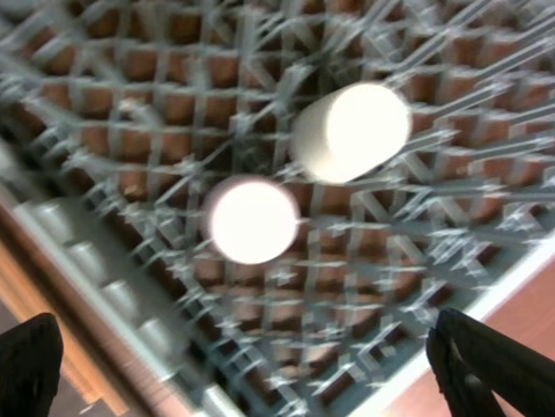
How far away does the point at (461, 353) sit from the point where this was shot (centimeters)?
8.7 centimetres.
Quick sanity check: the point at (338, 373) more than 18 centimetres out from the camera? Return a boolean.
True
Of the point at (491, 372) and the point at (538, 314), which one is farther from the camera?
The point at (538, 314).
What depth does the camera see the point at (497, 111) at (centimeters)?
37.8 centimetres.
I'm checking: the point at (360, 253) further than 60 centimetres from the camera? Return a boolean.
False
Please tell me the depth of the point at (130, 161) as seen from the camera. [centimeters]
33.9 centimetres.
